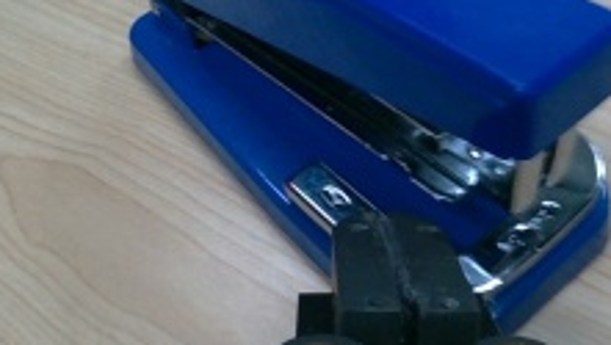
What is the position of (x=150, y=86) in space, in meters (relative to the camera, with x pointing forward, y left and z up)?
(0.177, 0.044, 0.024)

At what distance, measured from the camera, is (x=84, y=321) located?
129 mm

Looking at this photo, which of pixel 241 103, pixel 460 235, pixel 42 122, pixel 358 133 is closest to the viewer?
pixel 460 235

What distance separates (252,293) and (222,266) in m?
0.010

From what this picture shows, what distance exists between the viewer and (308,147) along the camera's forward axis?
13.8cm

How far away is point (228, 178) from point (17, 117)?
7.0 cm

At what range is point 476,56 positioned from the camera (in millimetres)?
88

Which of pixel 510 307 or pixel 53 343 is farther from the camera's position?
pixel 53 343

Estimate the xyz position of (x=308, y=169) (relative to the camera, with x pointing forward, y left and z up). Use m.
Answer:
(0.133, -0.001, 0.000)

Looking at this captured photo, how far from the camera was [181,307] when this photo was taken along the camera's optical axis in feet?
0.419

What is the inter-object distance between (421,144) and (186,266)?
59 millimetres

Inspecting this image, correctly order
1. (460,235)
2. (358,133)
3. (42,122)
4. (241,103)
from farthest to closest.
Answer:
(42,122)
(241,103)
(358,133)
(460,235)

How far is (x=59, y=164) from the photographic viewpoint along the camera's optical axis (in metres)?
0.162

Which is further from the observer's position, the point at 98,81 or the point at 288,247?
the point at 98,81

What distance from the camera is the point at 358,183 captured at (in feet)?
0.372

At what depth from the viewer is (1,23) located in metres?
0.210

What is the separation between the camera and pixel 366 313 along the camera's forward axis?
0.076 m

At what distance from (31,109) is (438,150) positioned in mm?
124

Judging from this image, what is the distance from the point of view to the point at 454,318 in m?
0.074

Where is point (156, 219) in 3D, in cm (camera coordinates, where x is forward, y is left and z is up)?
(14.5, 3.5, -1.2)

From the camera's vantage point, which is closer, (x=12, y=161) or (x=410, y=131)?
(x=410, y=131)

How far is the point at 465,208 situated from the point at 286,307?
0.147 ft

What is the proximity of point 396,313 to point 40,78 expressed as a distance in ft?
0.497
